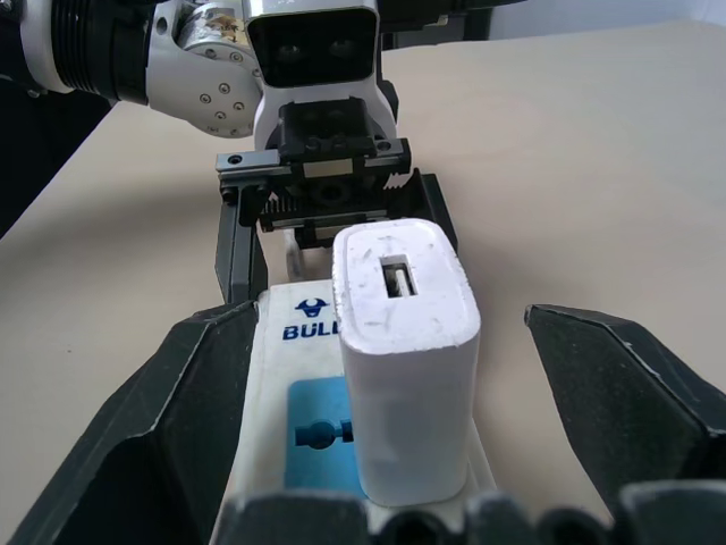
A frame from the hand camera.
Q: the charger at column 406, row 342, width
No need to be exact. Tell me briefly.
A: The charger at column 406, row 342: about 24mm.
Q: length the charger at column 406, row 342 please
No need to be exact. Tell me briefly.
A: 59mm, roughly.
